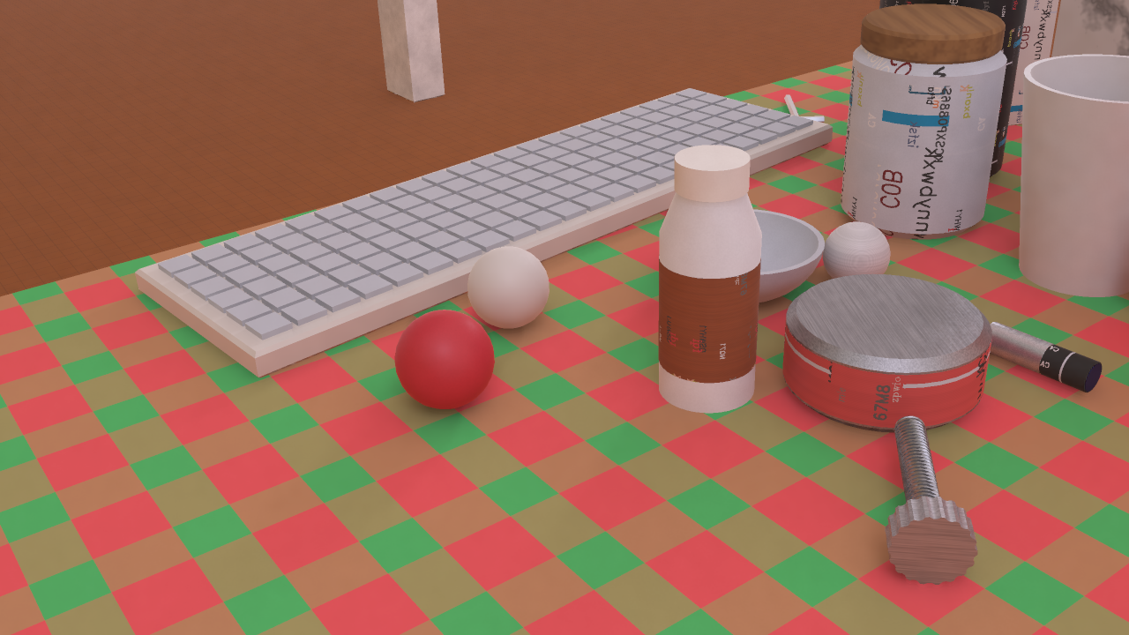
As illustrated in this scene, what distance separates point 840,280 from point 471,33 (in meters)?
3.229

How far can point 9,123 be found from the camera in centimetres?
294.9

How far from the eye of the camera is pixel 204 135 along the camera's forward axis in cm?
280.3

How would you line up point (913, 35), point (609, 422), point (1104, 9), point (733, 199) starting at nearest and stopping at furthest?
1. point (733, 199)
2. point (609, 422)
3. point (913, 35)
4. point (1104, 9)

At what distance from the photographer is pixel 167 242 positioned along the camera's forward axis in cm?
222.8

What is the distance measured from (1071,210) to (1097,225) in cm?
1.4

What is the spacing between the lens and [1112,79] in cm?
57.8

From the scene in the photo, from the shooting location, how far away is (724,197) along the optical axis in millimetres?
447

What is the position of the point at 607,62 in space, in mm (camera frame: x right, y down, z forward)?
(122, -728, 3252)

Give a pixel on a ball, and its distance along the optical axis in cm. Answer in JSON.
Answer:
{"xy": [444, 359], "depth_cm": 47.1}

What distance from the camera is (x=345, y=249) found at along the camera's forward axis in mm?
609

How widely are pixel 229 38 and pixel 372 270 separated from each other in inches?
131.34

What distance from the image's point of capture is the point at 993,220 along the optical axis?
2.142 feet

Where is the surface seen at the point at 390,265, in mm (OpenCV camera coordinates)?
(-90, -27, 590)

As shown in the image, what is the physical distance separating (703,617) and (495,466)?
11.6cm

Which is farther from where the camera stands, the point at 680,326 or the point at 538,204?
the point at 538,204

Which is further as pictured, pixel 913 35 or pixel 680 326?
pixel 913 35

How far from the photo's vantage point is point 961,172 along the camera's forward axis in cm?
61.1
